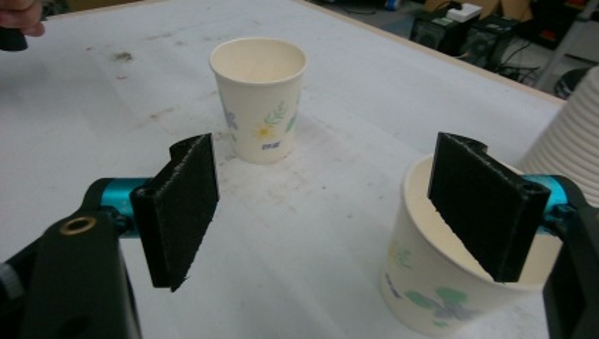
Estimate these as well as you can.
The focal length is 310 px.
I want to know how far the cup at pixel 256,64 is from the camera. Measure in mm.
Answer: 249
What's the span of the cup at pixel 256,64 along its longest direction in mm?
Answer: 97
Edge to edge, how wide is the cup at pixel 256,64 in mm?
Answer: 57
